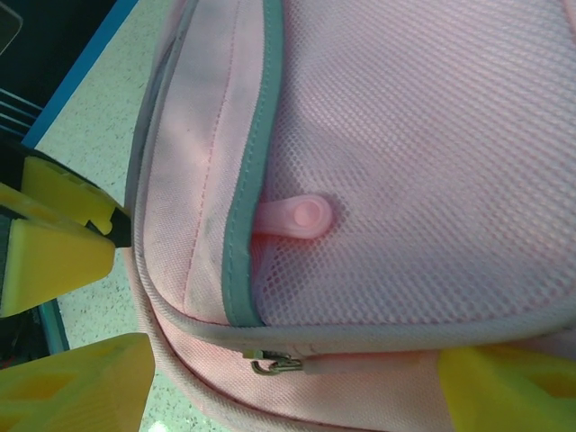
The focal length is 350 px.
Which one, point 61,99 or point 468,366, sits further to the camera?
point 61,99

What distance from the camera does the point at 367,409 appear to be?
97 mm

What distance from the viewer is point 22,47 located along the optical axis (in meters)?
0.497

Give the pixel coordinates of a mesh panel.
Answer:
(432, 162)

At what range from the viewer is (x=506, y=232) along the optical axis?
0.080 m

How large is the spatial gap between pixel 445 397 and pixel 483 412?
0.017m

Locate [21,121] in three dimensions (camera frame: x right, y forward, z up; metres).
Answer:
(-0.427, 0.555, 0.155)

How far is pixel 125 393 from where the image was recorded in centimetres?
8.0

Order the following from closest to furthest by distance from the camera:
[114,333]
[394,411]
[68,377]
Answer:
[68,377]
[394,411]
[114,333]

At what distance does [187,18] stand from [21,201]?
0.116 meters

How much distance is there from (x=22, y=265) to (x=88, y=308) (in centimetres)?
27.8

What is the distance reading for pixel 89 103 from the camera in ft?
1.511

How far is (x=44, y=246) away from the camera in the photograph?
0.392ft

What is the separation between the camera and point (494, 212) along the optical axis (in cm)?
8.2

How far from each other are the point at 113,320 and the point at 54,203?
19.1cm

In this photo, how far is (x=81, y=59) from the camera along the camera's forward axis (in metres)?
0.520

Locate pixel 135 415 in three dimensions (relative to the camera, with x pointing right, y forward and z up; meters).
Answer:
(-0.037, 0.085, -0.047)

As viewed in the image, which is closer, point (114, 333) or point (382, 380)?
point (382, 380)
